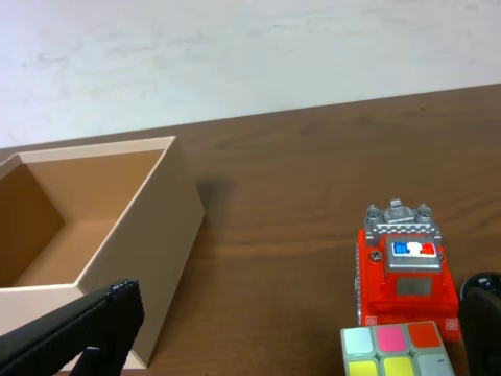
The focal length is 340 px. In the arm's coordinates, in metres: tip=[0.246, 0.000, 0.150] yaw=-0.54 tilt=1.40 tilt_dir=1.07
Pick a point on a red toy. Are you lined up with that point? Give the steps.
Red toy: at (406, 290)
Going straight down, the gripper lands: below the picture
Gap right in the picture ≈ 0.050 m
Gap up in the picture ≈ 0.084 m
Picture right, in the arm's axes = (cos(yaw), sin(yaw)) = (cos(-0.54), sin(-0.54)) = (0.858, -0.514)
Picture up, in the arm's axes = (-sin(yaw), cos(yaw)) = (0.514, 0.858)
Move = gap right · picture right + gap up · picture up = 0.050 · (0.858, -0.514) + 0.084 · (0.514, 0.858) = (0.086, 0.046) m
Target = tip + move = (0.246, 0.000) + (0.086, 0.046) = (0.332, 0.046) m
Length of the move = √(0.086² + 0.046²) = 0.098 m
Lined up (within 0.02 m)? 0.098 ≥ 0.02, so no
